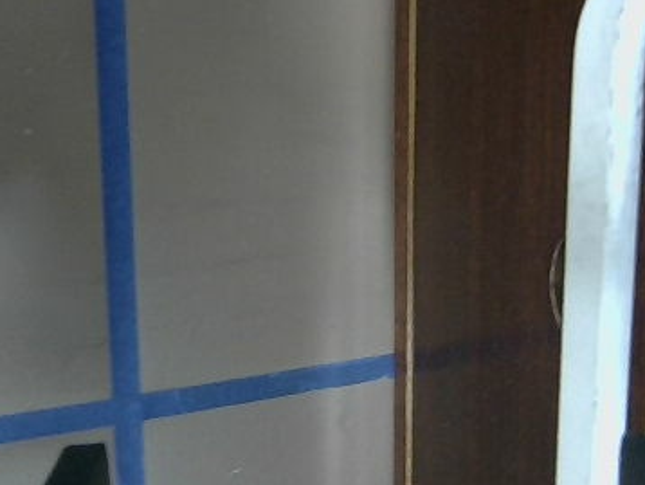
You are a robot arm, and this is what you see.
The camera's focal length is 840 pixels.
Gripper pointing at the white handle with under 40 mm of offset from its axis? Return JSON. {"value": false}
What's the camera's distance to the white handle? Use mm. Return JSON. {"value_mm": 158}
